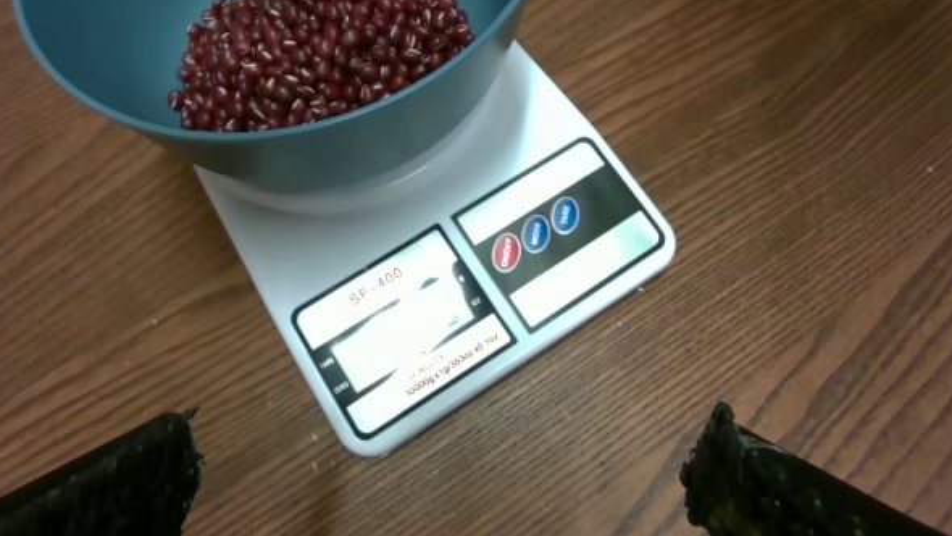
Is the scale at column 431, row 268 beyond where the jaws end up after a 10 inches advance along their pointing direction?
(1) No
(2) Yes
1
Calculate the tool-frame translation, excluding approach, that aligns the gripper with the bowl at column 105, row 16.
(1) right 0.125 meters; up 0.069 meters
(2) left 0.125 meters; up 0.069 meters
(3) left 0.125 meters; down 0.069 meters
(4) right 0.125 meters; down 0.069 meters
2
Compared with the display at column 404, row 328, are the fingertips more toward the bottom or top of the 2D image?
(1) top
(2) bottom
2
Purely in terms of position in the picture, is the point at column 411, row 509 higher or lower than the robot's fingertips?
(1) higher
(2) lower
2
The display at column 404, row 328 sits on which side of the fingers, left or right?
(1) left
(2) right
1
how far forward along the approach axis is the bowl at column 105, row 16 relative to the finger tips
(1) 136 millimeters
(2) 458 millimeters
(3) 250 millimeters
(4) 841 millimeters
1
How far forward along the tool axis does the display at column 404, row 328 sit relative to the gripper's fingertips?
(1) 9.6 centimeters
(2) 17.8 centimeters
1
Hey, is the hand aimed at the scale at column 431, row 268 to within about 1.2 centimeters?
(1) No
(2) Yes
1
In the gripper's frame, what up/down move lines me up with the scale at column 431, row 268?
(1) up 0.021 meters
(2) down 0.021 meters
2
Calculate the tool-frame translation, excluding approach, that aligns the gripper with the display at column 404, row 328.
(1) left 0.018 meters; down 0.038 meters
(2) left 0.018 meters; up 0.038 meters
1
